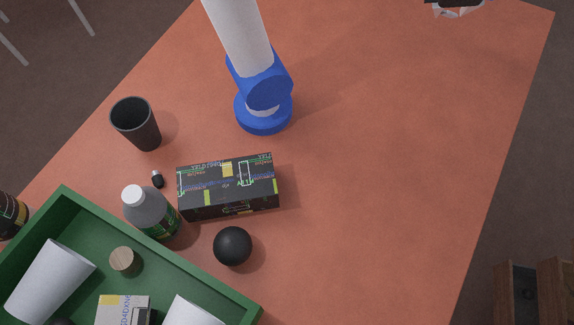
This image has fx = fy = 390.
[INFO] measured distance point (133, 124) to the cup @ (133, 118): 0.014 m
[INFO] measured distance the ball @ (232, 246) to point (72, 311): 0.292 m
[INFO] measured distance the box @ (227, 187) to the plug @ (157, 179): 0.152 m
[INFO] measured distance point (140, 67) to point (453, 16): 0.686 m
[INFO] measured distance point (293, 39) to point (28, 200): 0.637 m
[INFO] closest between the plug @ (157, 179) and the ball @ (232, 246): the ball
